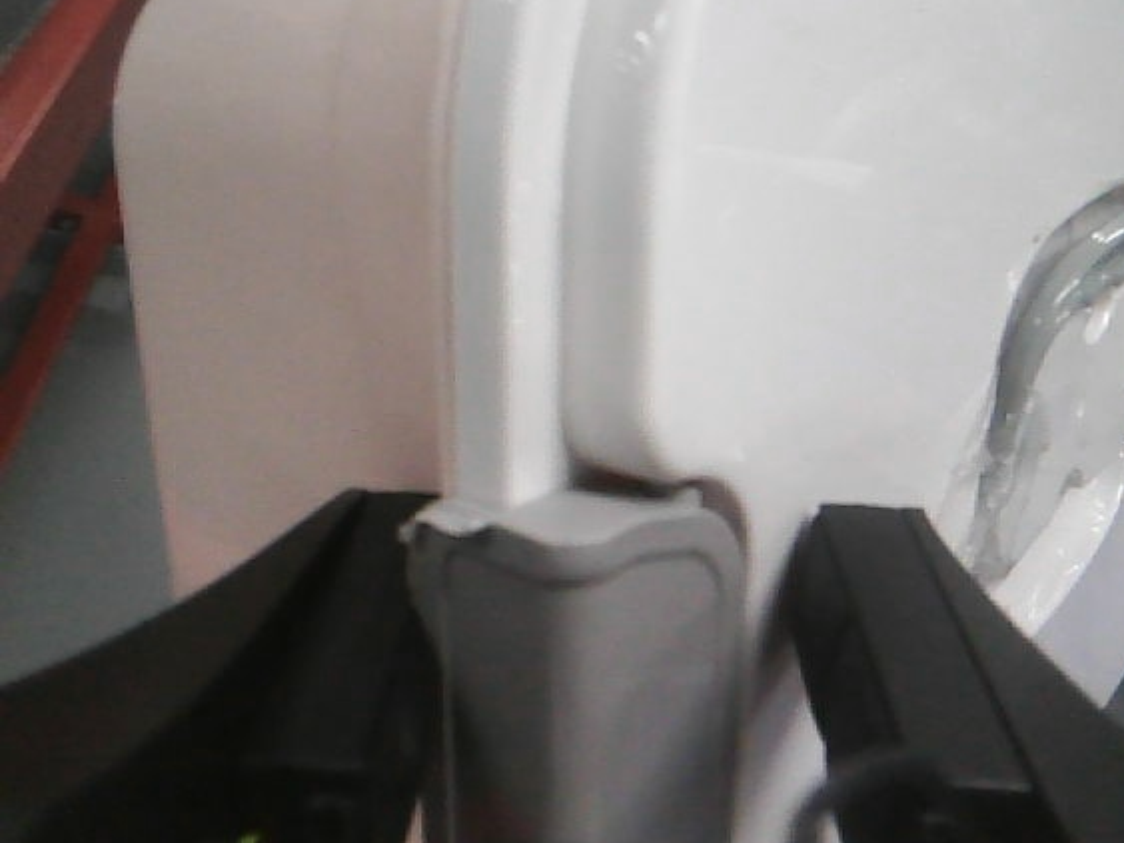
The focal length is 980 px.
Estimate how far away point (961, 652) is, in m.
0.09
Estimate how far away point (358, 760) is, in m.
0.07
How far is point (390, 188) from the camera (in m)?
0.09
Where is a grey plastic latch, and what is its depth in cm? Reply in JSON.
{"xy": [583, 612], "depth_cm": 8.3}
